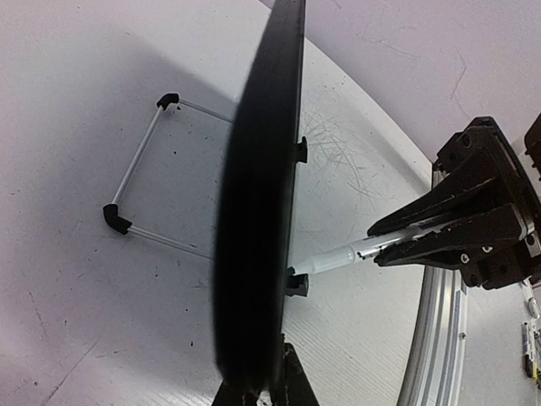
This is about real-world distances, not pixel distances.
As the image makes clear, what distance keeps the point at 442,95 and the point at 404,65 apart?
110mm

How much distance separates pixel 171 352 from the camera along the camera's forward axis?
0.616 feet

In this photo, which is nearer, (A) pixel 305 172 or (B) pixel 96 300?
(B) pixel 96 300

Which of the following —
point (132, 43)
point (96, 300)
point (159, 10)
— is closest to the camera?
point (96, 300)

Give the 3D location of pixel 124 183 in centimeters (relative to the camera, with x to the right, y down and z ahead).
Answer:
(-11.9, -1.6, 23.3)

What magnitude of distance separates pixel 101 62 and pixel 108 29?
75 millimetres

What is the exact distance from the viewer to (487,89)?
0.534m

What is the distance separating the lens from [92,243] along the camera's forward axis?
195 millimetres

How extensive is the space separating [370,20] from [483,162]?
58.9 cm

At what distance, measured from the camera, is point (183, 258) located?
0.755 ft

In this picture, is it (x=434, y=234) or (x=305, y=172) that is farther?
(x=305, y=172)

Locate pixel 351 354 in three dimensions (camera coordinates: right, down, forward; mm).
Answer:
(77, 146, 265)

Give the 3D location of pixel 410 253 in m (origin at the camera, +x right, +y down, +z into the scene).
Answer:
(0.070, 0.025, 0.143)

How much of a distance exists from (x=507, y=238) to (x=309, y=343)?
7.21 inches

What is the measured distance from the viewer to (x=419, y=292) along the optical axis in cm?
37.4

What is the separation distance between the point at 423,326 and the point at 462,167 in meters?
0.273

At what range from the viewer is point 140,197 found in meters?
0.235

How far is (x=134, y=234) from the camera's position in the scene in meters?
0.217

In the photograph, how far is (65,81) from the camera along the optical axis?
244 millimetres

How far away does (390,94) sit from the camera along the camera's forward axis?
649mm

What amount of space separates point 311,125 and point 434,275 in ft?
0.940

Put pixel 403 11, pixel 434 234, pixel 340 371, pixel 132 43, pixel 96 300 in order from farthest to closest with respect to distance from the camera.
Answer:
pixel 403 11, pixel 132 43, pixel 340 371, pixel 96 300, pixel 434 234
